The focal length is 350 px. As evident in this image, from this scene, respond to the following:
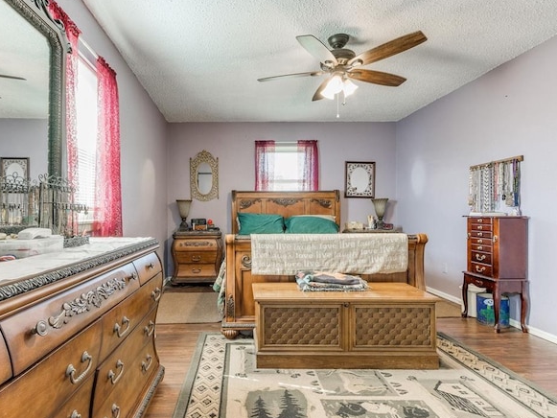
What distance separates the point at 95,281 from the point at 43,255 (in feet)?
0.82

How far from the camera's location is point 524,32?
285cm

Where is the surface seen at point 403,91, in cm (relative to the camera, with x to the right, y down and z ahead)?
(157, -148, 435)

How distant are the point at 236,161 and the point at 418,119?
114 inches

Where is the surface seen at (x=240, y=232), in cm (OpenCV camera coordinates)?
(-58, 35, 521)

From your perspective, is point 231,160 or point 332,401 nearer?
point 332,401

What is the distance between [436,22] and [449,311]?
2.86 meters

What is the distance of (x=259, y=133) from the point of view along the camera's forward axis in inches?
227

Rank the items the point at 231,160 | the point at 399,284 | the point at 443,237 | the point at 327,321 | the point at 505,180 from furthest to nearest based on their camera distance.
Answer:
the point at 231,160
the point at 443,237
the point at 505,180
the point at 399,284
the point at 327,321

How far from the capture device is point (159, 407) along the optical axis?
1872 millimetres

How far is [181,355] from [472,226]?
2.96 m

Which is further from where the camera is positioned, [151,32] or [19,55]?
[151,32]

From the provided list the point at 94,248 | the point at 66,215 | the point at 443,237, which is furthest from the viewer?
the point at 443,237

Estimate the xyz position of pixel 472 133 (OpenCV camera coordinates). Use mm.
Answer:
(2235, -868, 3975)

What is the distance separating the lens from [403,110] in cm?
520

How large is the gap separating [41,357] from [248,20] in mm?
2620

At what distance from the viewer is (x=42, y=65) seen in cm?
169

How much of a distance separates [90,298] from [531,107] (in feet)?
12.4

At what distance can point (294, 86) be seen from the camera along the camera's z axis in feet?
13.5

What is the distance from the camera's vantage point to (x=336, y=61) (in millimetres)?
2972

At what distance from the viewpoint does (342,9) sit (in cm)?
252

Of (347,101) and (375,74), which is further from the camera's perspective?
(347,101)

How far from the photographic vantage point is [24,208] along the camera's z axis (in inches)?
58.8
